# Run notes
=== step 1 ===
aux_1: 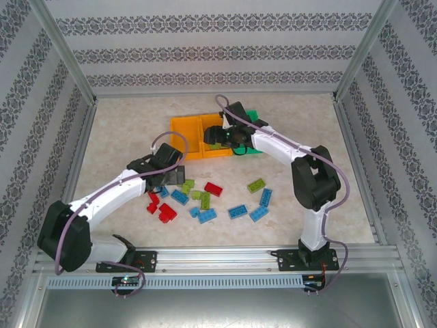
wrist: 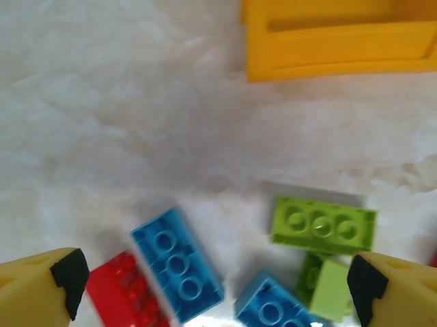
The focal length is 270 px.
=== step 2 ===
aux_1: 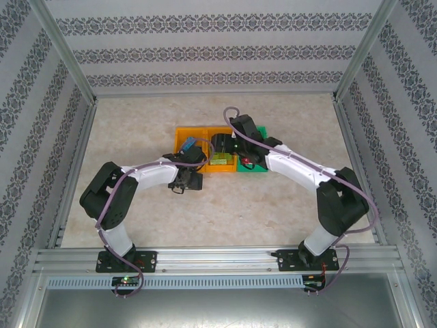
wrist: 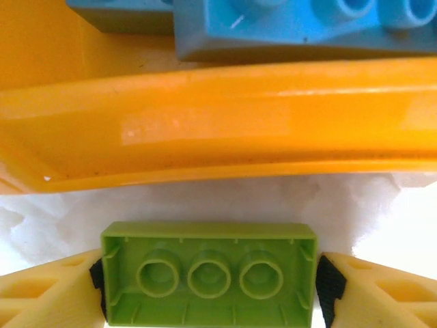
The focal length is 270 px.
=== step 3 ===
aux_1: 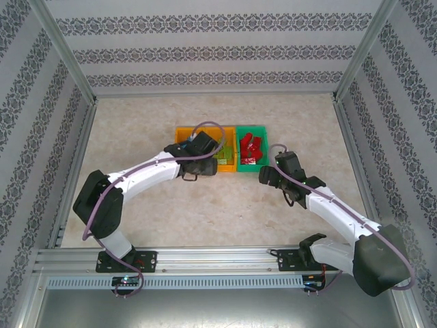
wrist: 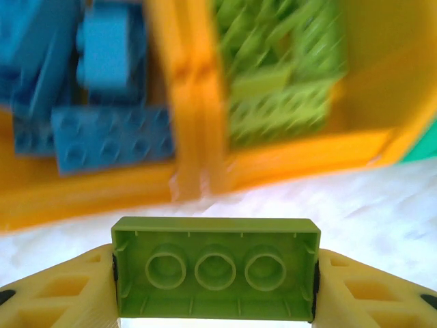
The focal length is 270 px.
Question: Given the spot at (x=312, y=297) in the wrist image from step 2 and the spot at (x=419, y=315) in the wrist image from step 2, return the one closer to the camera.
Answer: The spot at (x=419, y=315) in the wrist image from step 2 is closest.

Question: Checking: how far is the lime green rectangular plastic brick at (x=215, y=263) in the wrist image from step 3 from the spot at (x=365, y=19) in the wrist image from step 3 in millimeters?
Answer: Somewhere around 165 millimeters.

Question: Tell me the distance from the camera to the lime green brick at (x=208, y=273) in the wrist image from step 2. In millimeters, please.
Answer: It's about 86 millimeters away.

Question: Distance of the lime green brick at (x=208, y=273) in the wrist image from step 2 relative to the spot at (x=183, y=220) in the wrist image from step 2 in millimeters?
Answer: Around 19 millimeters.

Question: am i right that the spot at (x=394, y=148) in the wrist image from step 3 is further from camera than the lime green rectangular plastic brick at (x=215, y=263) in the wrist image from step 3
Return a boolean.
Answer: True

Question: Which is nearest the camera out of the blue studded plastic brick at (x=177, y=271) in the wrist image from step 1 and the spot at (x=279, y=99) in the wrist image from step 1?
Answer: That would be the blue studded plastic brick at (x=177, y=271) in the wrist image from step 1.

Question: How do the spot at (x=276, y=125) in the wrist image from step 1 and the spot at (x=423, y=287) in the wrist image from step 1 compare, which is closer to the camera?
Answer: The spot at (x=423, y=287) in the wrist image from step 1, it seems.

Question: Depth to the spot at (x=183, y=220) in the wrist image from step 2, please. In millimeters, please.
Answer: Maybe 93 millimeters.

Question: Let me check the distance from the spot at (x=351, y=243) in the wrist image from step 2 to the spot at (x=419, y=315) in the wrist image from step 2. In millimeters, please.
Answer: It comes to 36 millimeters.

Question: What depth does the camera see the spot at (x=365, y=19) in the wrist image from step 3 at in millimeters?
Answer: That's 158 millimeters.

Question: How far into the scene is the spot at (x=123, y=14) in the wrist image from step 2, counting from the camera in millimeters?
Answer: Maybe 65 millimeters.

